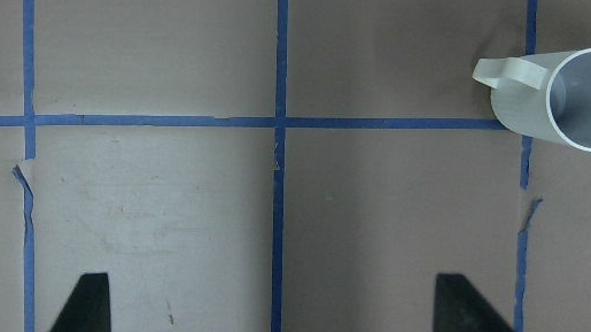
Current distance from fingertips to the cup located at (541, 92)? [millimeters]
358
